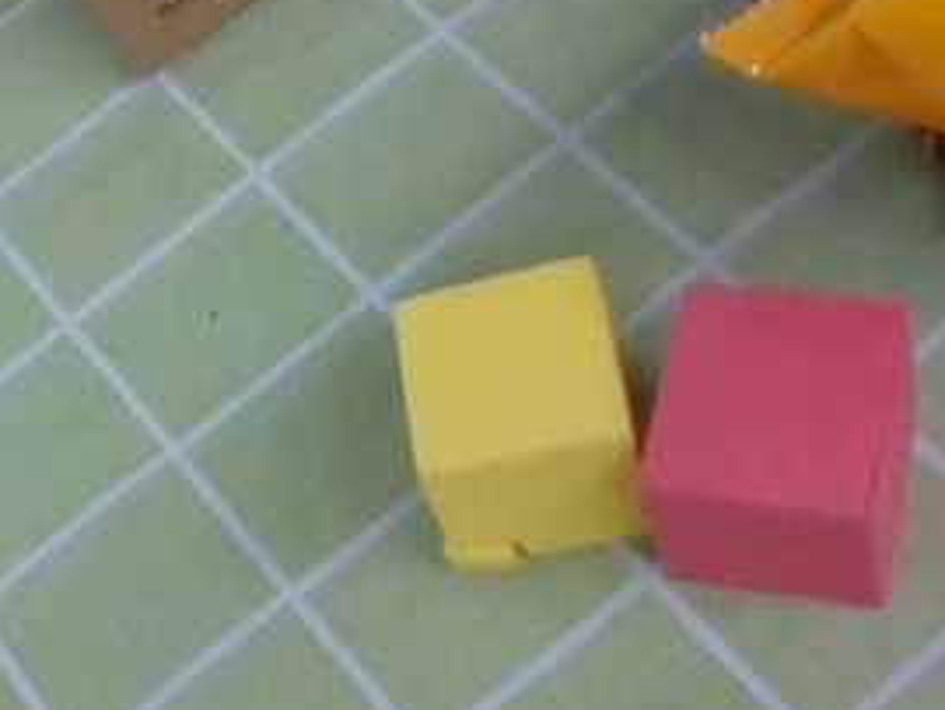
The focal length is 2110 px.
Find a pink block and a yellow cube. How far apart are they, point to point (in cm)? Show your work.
Pink block: at (778, 452), depth ≈ 32.2 cm
Yellow cube: at (512, 372), depth ≈ 34.5 cm
Gap in the image plane ≈ 3.9 cm
Depth gap = 34.5 - 32.2 = 2.3 cm
Straight-line distance = sqrt(gap in the image plane^2 + depth gap^2) = sqrt(3.9^2 + 2.3^2) = 4.5 cm
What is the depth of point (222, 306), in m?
0.412
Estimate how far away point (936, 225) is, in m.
0.374
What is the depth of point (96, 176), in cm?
43.9
